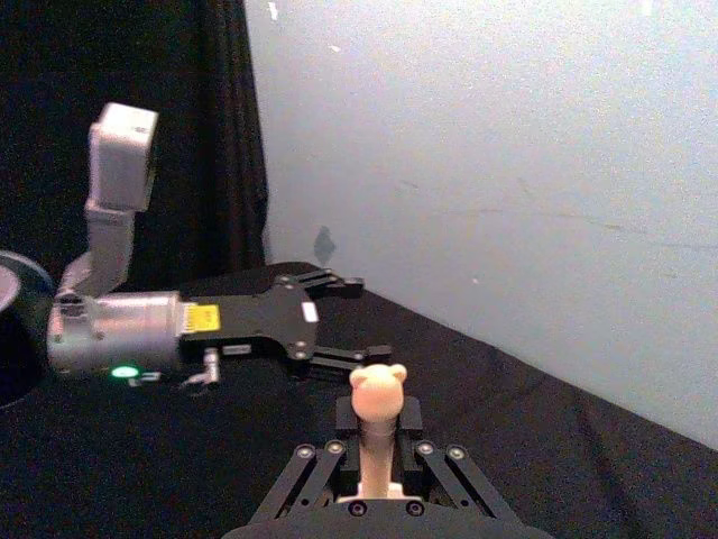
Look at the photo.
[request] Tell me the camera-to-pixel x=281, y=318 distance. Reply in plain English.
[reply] Looks like 0.324 meters.
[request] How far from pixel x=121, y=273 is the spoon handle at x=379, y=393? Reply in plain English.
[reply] Best guess: 0.191 meters.
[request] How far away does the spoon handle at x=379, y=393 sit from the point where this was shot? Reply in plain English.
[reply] I'd say 0.139 meters.
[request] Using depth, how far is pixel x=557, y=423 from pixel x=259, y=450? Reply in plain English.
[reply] It's about 0.274 meters.
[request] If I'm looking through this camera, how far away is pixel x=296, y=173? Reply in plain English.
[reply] Depth: 0.836 meters.
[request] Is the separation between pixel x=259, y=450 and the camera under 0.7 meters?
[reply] yes
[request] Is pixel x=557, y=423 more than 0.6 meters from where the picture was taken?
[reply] no
